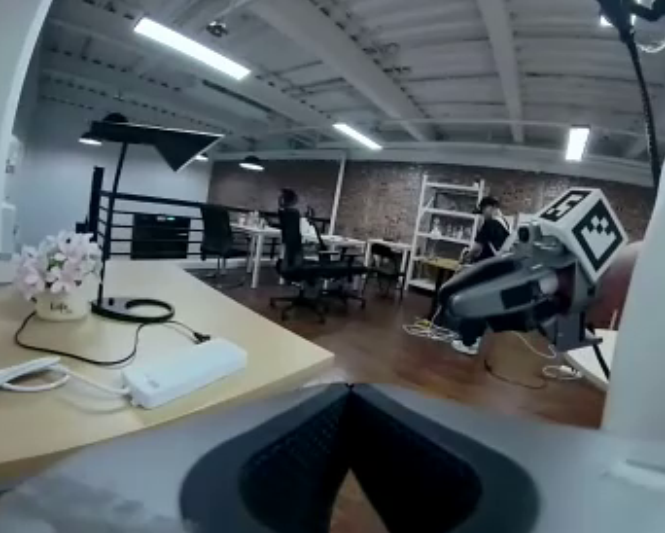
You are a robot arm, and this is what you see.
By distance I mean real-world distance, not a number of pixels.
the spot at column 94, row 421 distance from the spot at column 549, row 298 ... 570 millimeters
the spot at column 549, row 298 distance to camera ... 251 millimeters
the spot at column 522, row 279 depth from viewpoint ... 249 millimeters
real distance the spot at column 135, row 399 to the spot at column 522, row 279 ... 529 millimeters
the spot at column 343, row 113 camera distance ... 4397 millimeters
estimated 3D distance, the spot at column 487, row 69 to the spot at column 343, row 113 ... 2475 millimeters
